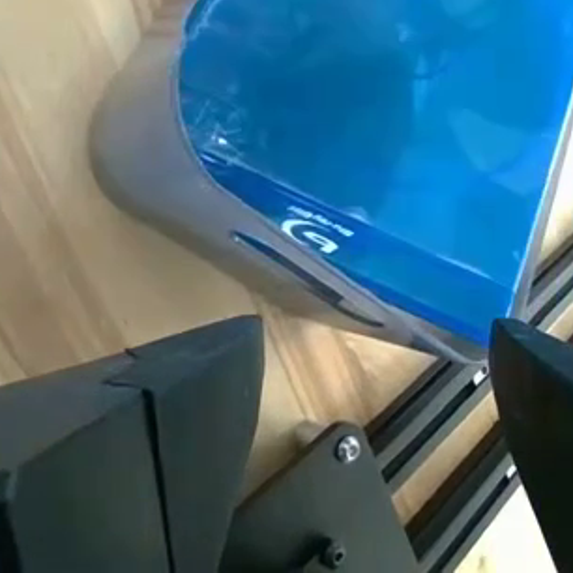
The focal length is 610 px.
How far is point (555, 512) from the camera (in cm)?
8.3
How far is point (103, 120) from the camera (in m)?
0.198
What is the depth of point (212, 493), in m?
0.075
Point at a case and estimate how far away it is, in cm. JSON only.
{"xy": [401, 105], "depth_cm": 20.0}
